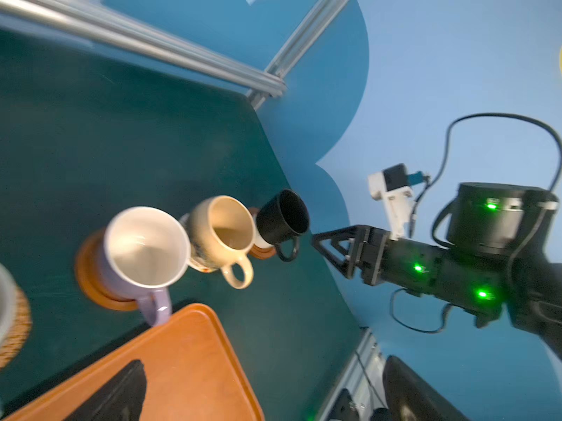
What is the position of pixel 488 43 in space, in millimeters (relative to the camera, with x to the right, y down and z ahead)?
(357, -269, 463)

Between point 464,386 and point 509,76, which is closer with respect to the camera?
point 509,76

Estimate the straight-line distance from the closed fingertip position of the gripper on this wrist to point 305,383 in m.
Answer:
0.431

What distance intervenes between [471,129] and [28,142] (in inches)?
27.76

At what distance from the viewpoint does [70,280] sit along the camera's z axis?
245mm

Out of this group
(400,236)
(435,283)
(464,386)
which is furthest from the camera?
(464,386)

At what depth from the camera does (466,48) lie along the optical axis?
47.8cm

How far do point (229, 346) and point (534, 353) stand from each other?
0.616 meters

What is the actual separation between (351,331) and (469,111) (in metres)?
0.514

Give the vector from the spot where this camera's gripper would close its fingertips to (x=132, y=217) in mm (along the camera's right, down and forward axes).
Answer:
(-168, -50, 177)

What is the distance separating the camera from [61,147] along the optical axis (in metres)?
0.294

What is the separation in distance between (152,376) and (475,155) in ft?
2.117

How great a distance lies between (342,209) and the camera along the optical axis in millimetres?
633

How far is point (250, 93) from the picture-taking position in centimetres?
69.0

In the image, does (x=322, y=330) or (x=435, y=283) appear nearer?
(x=435, y=283)

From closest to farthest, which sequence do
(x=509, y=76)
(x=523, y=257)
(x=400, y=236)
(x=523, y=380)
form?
(x=523, y=257), (x=400, y=236), (x=509, y=76), (x=523, y=380)

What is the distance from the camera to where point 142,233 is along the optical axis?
294 mm

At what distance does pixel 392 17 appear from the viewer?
1.712 ft

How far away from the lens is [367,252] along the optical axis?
0.907 feet

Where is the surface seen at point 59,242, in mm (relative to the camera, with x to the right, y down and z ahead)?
(-257, 34, 252)

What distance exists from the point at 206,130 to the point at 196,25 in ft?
0.567

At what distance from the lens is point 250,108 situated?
0.667 m

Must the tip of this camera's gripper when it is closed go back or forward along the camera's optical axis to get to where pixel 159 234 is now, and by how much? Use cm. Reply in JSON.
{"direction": "forward", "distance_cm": 19.6}

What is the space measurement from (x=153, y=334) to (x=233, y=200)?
20.1 cm

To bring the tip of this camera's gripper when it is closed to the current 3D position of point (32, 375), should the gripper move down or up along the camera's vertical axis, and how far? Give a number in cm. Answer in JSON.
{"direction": "down", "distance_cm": 8.7}

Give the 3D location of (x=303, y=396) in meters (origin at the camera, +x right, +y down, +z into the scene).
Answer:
(0.042, 0.324, 0.418)

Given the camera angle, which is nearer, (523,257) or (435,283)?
(523,257)
